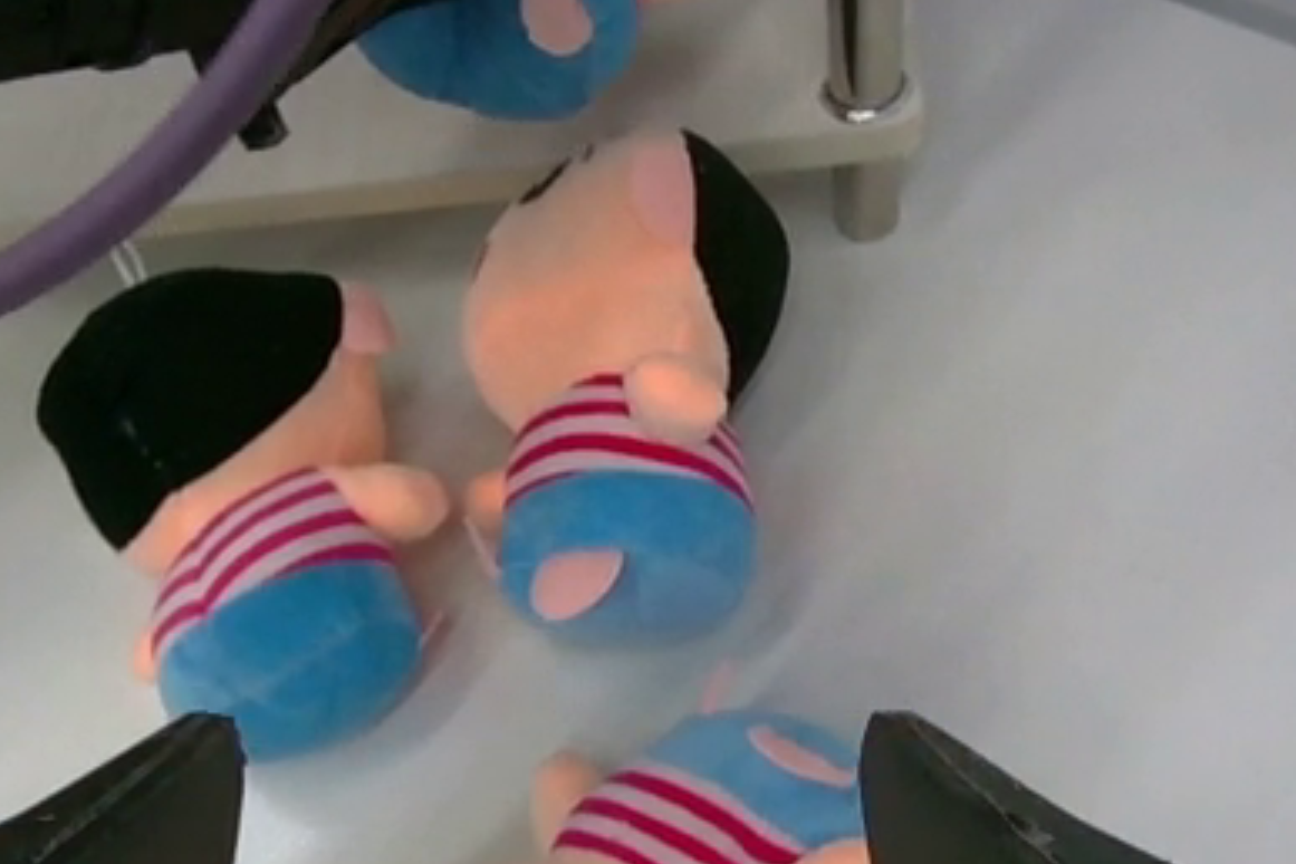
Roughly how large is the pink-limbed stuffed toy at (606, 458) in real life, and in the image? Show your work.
Physical span ≈ 15.6 cm
Opposite edges: (586, 642), (644, 133)
Apparent span = √((644 - 586)² + (642 - 133)²) = 512 px
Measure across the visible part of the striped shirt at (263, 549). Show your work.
Physical span ≈ 6.6 cm
Opposite edges: (162, 589), (355, 513)
Apparent span = √((355 - 162)² + (589 - 513)²) = 207 px
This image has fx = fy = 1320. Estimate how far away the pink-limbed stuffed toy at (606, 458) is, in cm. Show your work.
Depth = focal length × physical span / apparent span = 1320 × 15.6 / 512 = 40.2 cm
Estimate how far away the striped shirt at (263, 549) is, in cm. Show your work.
Depth = focal length × physical span / apparent span = 1320 × 6.6 / 207 = 42.1 cm
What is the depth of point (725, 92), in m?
0.47
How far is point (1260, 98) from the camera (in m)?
0.51
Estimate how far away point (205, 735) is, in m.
0.14
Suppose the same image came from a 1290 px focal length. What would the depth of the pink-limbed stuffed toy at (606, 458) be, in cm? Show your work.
Depth = focal length × physical span / apparent span = 1290 × 15.6 / 512 = 39.3 cm
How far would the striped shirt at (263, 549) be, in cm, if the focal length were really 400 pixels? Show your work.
Depth = focal length × physical span / apparent span = 400 × 6.6 / 207 = 12.8 cm
